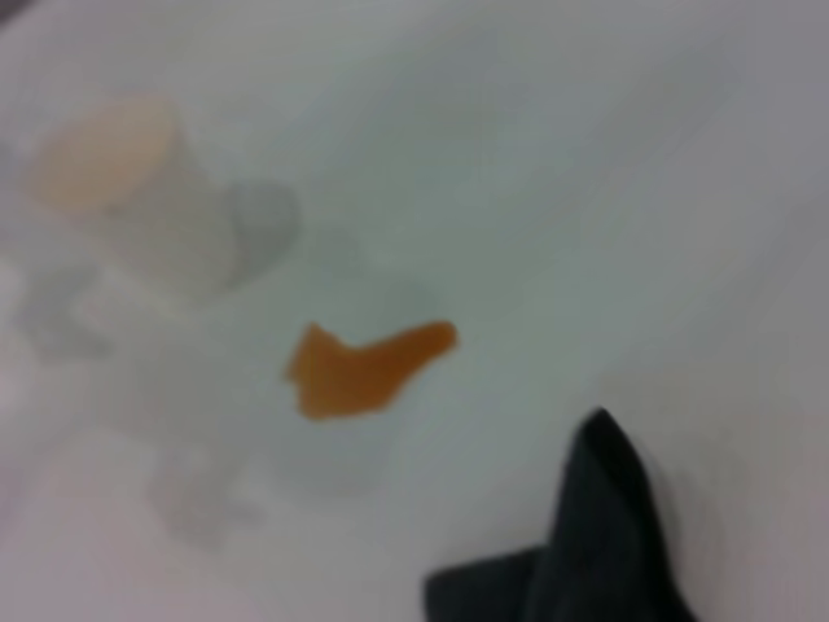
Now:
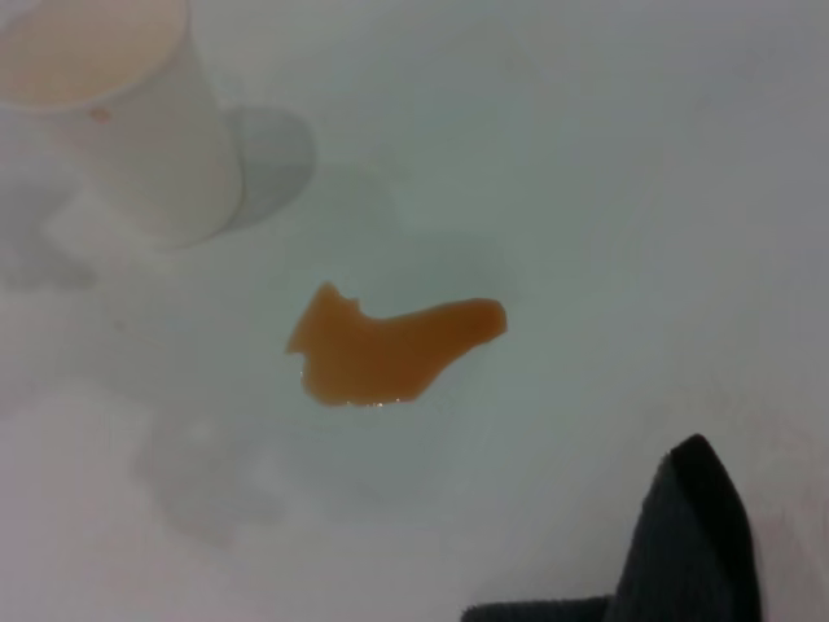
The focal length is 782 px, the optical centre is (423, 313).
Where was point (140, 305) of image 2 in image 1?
[162, 357]
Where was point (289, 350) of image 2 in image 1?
[284, 380]
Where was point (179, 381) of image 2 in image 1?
[196, 415]
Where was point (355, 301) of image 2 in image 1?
[335, 334]
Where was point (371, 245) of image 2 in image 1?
[345, 286]
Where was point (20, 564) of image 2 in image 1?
[79, 575]
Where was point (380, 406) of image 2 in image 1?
[357, 416]
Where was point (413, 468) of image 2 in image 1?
[386, 464]
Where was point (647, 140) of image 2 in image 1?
[568, 173]
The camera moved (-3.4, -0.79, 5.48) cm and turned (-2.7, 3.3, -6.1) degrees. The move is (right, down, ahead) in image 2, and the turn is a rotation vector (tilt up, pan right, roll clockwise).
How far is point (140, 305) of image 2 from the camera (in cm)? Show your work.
Match in image 1: (162, 357)
Lens distortion: small
With the camera's turn undone = (162, 357) rotated by (2.7, -3.3, 6.1) degrees = (110, 290)
Shift in x = 110 − 140 = -30 px
Pixels from centre = 110 − 423 = -313 px
Depth = (focal length × move right − pixels from centre × move ahead) ÷ shift = (782 × (-3.4) − (-313) × 5.48) ÷ (-30) = (-2658.8 − (-1715.24)) ÷ (-30) = -943.56 ÷ (-30) = 31.5 cm
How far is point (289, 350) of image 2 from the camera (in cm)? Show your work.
Match in image 1: (284, 380)
Lens distortion: small
With the camera's turn undone = (284, 380) rotated by (2.7, -3.3, 6.1) degrees = (233, 326)
Shift in x = 233 − 289 = -56 px
Pixels from centre = 233 − 423 = -190 px
Depth = (focal length × move right − pixels from centre × move ahead) ÷ shift = (782 × (-3.4) − (-190) × 5.48) ÷ (-56) = (-2658.8 − (-1041.2)) ÷ (-56) = -1617.6 ÷ (-56) = 28.9 cm
